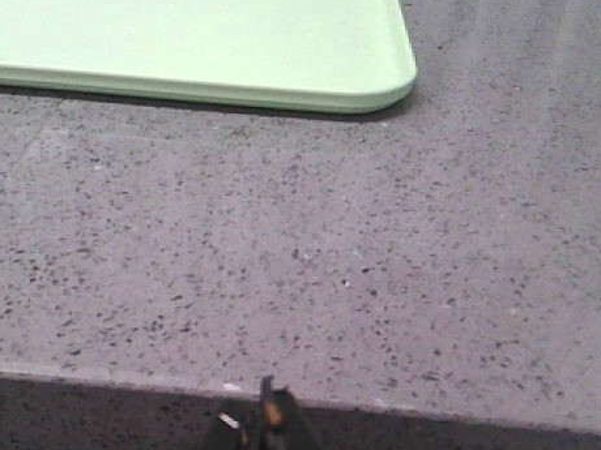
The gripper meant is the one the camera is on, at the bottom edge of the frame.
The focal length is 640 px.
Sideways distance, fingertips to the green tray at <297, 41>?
2.4 cm to the right
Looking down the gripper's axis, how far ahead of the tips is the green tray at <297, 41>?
28.8 cm
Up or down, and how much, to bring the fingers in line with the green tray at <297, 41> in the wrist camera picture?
6.5 cm up
